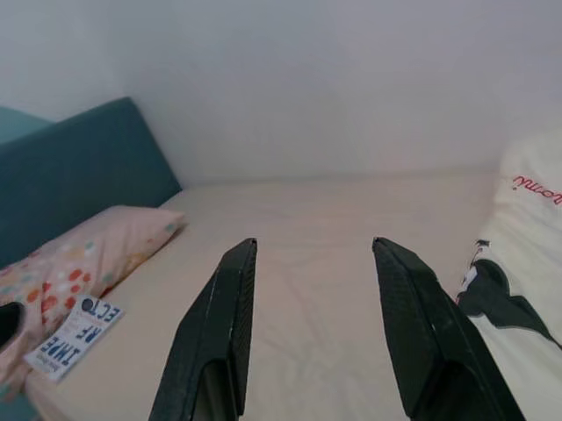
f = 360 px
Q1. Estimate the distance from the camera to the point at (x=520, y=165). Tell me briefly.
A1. Roughly 646 millimeters.

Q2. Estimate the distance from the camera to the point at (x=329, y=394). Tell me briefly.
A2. Roughly 497 millimeters.

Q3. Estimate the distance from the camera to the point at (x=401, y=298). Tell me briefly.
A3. Roughly 87 millimeters.

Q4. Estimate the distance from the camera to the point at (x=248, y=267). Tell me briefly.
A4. Roughly 90 millimeters.

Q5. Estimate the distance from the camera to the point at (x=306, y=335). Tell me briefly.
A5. Roughly 607 millimeters.

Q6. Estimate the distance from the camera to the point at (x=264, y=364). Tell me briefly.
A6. Roughly 586 millimeters.

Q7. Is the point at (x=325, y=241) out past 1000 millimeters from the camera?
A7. no

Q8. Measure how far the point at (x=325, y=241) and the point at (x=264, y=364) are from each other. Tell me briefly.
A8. My estimate is 318 millimeters.

